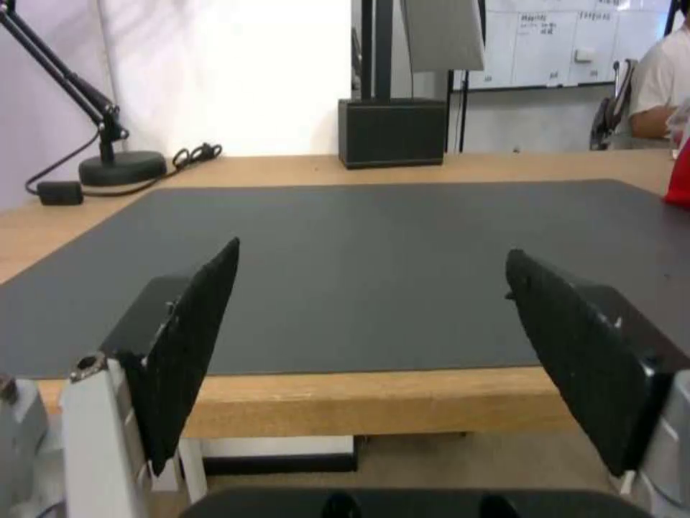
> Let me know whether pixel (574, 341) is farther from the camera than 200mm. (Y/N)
N
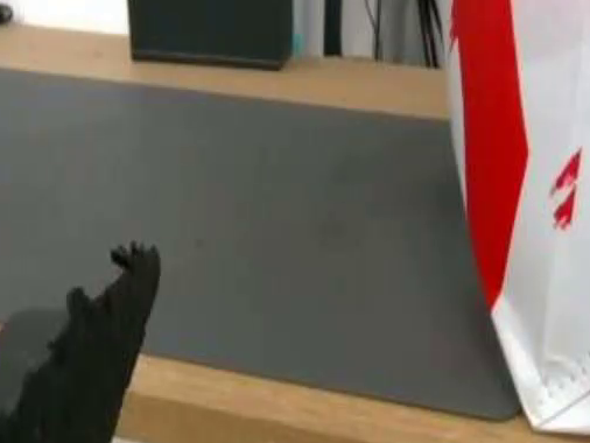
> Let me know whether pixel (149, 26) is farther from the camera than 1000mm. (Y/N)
N
